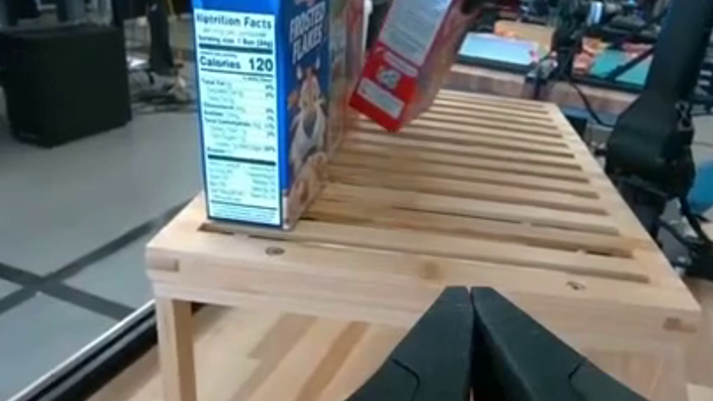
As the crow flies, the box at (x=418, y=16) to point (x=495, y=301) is 30.6 centimeters.
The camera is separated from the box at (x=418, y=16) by 36.9 centimeters.
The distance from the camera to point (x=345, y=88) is 35.9 centimeters.
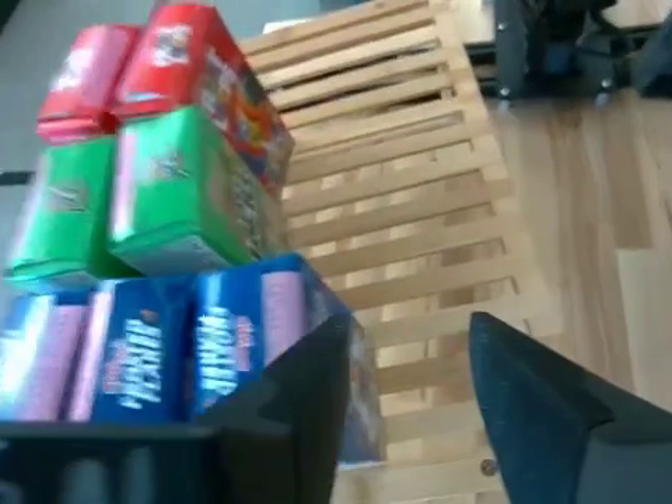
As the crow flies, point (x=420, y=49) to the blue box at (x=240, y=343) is 30.0 centimeters.
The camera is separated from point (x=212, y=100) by 25.3 centimeters.
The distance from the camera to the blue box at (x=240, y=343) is 15.3 centimeters.
